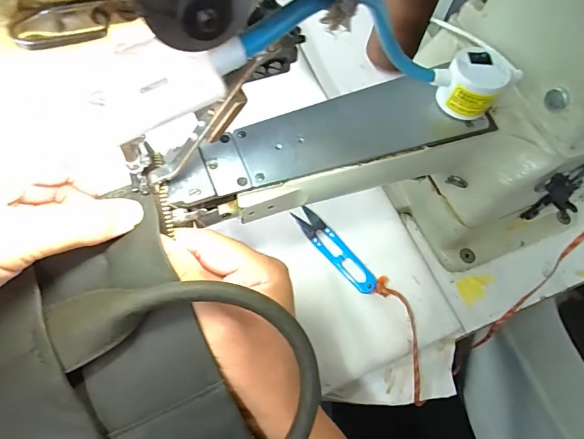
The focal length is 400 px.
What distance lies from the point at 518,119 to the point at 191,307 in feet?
0.808

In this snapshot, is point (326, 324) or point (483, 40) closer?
point (483, 40)

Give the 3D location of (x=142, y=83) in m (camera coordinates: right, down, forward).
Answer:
(-0.044, -0.040, 0.116)

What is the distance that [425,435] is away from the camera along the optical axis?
0.415 m

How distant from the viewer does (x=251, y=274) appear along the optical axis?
8.94 inches

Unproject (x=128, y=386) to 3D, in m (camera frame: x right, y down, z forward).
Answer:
(-0.082, 0.084, 0.200)

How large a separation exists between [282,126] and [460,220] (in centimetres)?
18.8

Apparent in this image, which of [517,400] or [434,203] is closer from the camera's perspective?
[434,203]

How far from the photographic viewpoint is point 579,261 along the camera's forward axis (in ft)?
1.307

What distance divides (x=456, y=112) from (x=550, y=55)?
0.217 ft

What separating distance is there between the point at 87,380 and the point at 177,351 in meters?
0.046

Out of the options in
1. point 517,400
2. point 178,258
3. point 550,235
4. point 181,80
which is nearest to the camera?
point 181,80

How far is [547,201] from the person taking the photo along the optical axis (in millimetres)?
342

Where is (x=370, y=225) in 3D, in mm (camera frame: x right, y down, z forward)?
(75, 6, 379)

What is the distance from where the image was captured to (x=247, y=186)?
0.772ft

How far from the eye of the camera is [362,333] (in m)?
0.337

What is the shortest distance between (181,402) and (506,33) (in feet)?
1.027

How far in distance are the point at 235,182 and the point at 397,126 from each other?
114 mm

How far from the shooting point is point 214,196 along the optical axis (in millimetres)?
230

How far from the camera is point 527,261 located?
1.314 feet

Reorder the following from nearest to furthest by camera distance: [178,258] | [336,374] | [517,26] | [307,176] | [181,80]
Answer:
1. [181,80]
2. [178,258]
3. [307,176]
4. [517,26]
5. [336,374]

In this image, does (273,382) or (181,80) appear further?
(273,382)

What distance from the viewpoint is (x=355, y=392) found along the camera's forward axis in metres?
0.342
